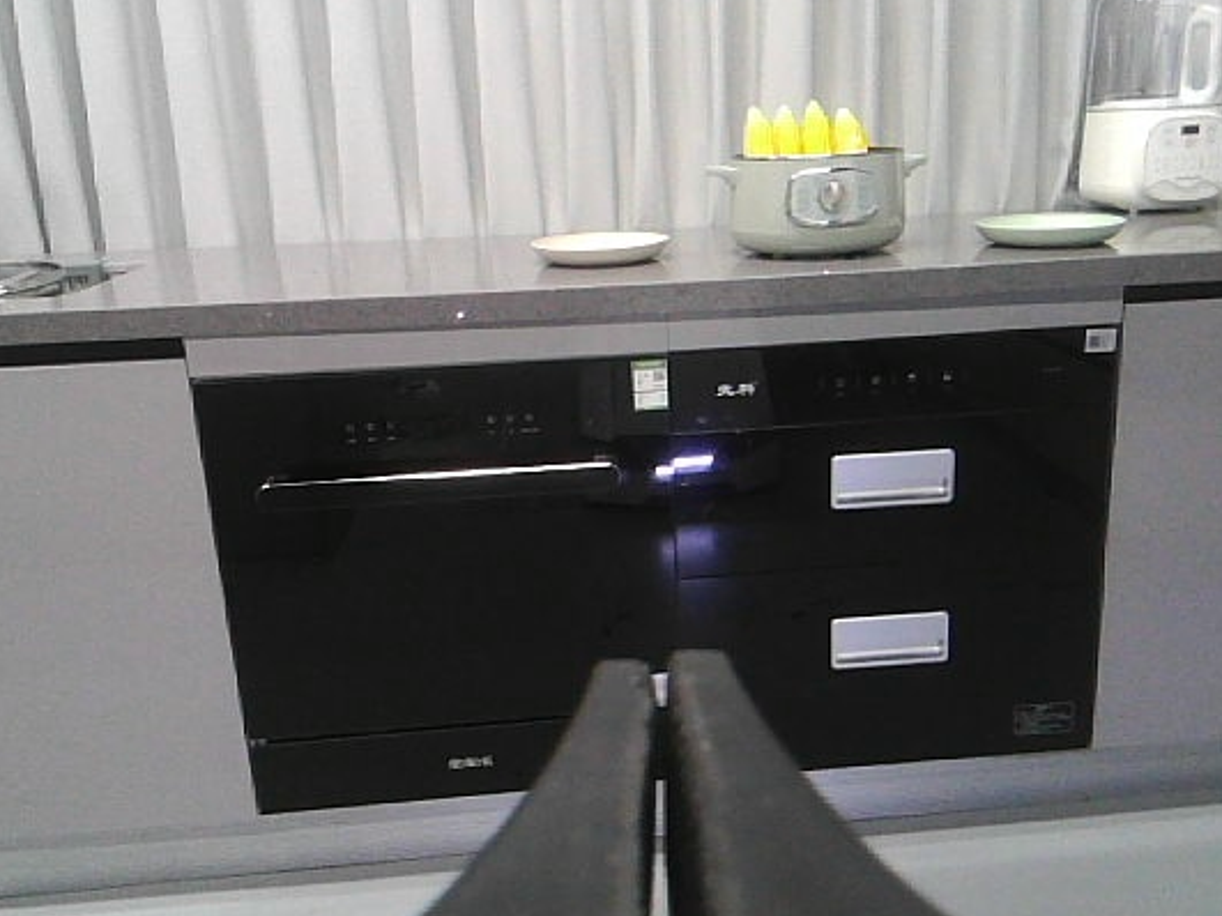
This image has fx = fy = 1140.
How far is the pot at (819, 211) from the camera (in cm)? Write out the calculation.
Physical size ~ 12.3 cm
Edge pixels: (815, 156), (822, 253)
Apparent size = sqrt((822 - 815)**2 + (253 - 156)**2) = 97 px
Distance = focal length * physical size / apparent size = 1140 * 12.3 / 97 = 144.6 cm
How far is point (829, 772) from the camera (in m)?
1.65
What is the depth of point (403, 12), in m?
1.90
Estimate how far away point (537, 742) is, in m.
1.59
